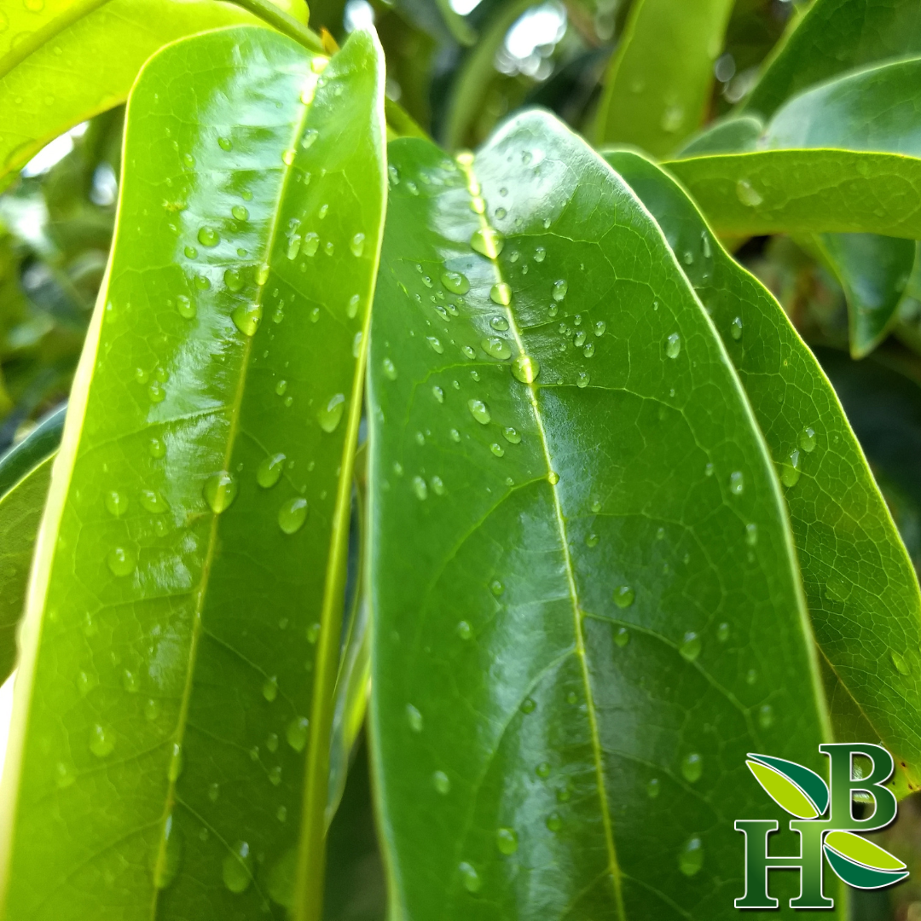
### Let me know the depth of the green leaf near (870, 282). Give it in centimetres. Round it. Reply in plain English.
The photo places the green leaf near (870, 282) at a depth of 32 cm.

